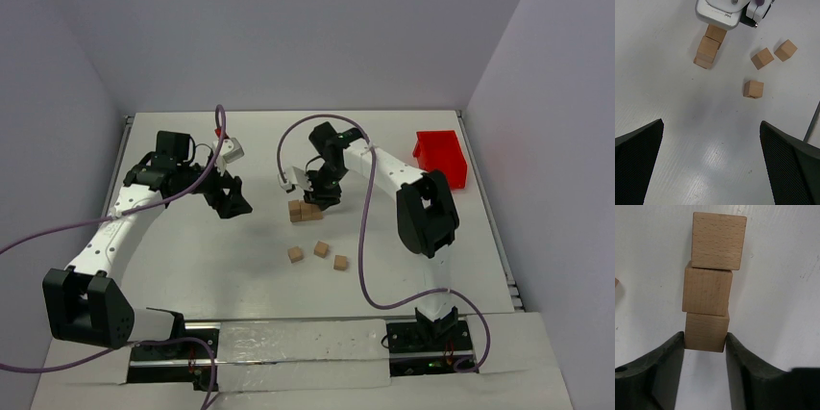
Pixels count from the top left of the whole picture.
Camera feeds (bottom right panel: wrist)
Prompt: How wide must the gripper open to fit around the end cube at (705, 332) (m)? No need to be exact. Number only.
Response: 0.03

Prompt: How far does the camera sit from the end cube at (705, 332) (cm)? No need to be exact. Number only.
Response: 13

